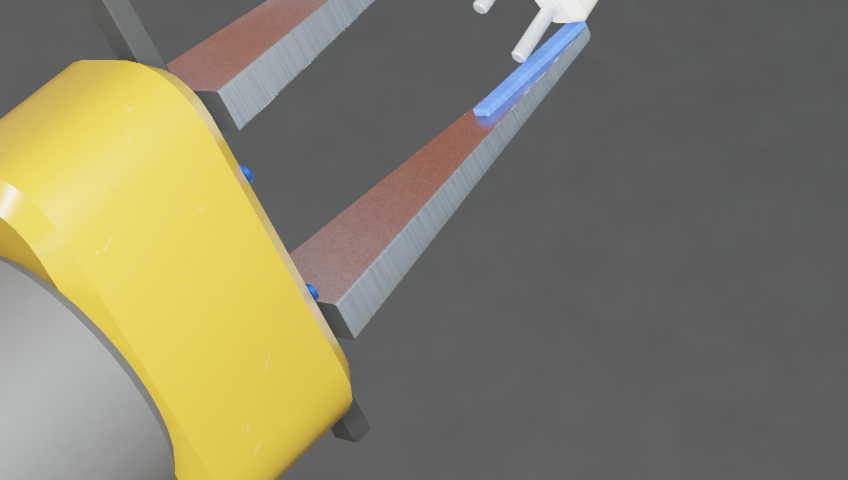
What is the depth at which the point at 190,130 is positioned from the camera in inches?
16.67

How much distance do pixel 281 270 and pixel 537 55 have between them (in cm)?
11.9

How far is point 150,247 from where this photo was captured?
1.373 feet

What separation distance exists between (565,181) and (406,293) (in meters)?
0.195

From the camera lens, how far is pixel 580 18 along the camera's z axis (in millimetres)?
528

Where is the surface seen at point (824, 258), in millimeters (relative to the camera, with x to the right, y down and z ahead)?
(364, 17, 1781)

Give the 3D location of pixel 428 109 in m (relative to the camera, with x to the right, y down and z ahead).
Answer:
(0.004, -0.128, 1.919)

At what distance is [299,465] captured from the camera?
1681 mm

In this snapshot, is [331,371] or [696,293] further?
[696,293]

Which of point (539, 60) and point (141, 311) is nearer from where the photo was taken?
point (141, 311)

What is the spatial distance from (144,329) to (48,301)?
0.077 feet

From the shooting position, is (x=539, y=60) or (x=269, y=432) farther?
(x=539, y=60)

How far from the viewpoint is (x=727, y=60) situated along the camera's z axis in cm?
193.5

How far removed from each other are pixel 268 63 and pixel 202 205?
4.1 cm

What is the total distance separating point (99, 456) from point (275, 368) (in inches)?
2.15

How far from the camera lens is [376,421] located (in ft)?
5.587

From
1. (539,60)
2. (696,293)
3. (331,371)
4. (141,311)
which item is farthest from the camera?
(696,293)

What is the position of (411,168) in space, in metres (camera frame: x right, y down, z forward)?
(-0.003, -0.018, 0.507)

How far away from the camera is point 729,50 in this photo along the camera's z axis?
76.50 inches

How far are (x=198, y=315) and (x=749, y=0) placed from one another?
162.1 centimetres

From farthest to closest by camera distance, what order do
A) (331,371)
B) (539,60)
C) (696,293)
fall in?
1. (696,293)
2. (539,60)
3. (331,371)

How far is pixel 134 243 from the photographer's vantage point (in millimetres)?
416

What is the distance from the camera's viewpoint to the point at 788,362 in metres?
1.715
